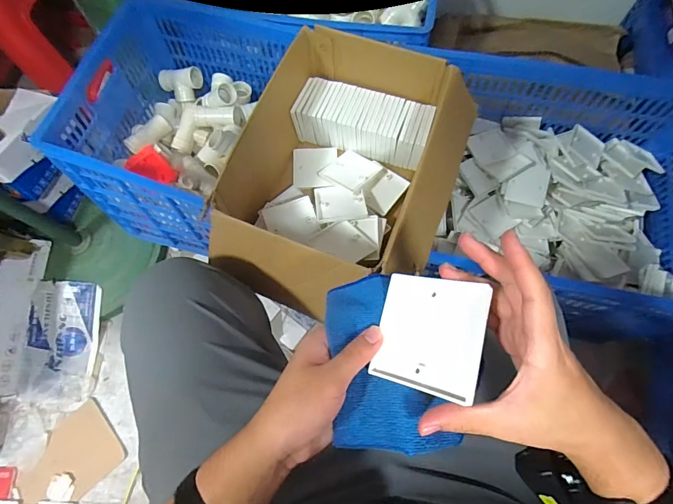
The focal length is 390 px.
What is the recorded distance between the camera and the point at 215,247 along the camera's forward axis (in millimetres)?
533

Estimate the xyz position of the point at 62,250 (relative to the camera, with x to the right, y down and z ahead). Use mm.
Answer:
(-748, -4, 1060)

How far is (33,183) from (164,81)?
405 mm

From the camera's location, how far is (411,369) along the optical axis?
29.8 cm

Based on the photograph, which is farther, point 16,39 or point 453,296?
point 16,39

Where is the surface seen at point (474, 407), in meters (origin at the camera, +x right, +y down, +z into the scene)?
(0.093, 0.106, 0.264)

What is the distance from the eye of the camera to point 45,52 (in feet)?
3.034

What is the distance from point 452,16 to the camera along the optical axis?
3.641 feet

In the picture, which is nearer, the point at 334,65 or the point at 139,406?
the point at 139,406

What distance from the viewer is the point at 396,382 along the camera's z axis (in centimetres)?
30.5

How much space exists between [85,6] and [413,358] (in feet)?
3.901

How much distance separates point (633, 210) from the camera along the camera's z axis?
0.838 metres

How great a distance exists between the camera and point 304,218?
653 millimetres

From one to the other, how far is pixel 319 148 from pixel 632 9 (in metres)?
1.023

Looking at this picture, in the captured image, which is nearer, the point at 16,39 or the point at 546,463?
the point at 546,463

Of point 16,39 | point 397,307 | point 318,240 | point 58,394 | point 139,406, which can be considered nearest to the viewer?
point 397,307

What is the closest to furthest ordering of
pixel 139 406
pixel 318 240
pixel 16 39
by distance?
1. pixel 139 406
2. pixel 318 240
3. pixel 16 39

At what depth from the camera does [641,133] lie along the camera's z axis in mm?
854

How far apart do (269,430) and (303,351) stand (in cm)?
6.3

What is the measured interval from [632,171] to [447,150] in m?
0.555

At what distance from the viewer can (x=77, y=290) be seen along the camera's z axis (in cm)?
104.4

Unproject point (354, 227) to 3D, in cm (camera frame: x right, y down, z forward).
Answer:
(3.0, -4.0, 64.4)

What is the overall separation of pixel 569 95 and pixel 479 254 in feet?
2.460
